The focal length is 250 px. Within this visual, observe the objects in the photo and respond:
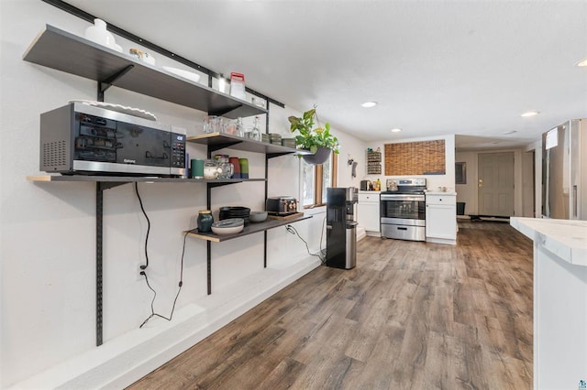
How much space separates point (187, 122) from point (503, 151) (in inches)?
327

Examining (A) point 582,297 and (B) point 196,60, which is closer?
(A) point 582,297

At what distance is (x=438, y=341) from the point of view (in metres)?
1.75

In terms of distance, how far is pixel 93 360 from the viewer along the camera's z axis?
1.33m

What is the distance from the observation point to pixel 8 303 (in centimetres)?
115

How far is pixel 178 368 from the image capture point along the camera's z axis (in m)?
1.52

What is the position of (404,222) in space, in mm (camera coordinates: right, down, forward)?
(2142, 524, 4812)

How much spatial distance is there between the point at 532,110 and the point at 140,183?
4404 millimetres

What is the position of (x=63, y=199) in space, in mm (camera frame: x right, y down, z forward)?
(-1214, 22, 1312)

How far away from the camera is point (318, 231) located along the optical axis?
3854 mm

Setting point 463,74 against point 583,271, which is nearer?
point 583,271

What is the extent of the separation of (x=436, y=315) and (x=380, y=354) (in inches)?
31.2

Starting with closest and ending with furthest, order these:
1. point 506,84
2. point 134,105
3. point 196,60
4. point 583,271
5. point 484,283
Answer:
point 583,271 < point 134,105 < point 196,60 < point 506,84 < point 484,283

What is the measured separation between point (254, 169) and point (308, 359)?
169cm

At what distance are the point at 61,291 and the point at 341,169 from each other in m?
3.97

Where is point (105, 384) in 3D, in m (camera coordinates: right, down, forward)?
(-0.98, 1.00, 1.30)

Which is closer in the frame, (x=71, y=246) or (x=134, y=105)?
(x=71, y=246)

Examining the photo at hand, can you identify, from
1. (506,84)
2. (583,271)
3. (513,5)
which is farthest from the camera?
(506,84)

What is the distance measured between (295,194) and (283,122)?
0.93m

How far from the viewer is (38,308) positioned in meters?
1.24

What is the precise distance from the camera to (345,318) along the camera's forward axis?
2064mm

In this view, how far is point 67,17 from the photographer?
1320 mm

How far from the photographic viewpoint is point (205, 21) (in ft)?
4.70
